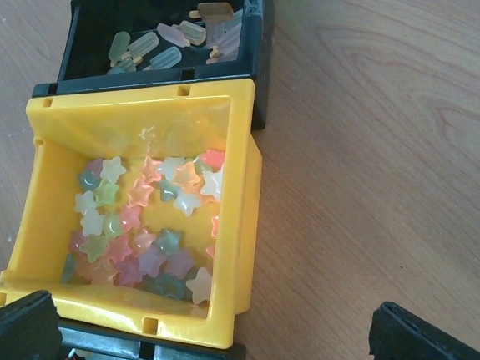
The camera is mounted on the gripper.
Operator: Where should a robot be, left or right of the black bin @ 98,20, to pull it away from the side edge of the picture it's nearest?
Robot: right
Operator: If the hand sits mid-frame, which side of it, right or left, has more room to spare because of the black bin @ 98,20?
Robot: right
